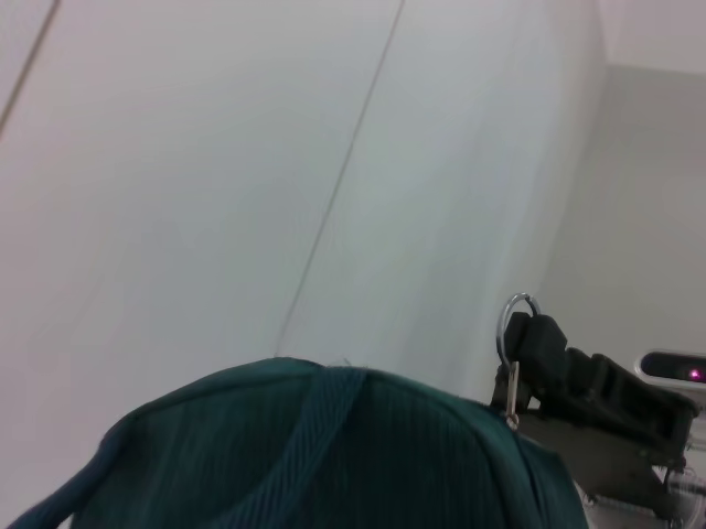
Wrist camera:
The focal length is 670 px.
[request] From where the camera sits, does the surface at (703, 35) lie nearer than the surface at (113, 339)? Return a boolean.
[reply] false
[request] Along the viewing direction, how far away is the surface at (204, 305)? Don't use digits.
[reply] fifty-eight centimetres
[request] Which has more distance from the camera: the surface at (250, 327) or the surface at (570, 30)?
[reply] the surface at (570, 30)
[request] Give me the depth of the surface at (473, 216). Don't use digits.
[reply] one hundred ten centimetres
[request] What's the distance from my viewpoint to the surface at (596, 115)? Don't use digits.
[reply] one hundred sixty-four centimetres
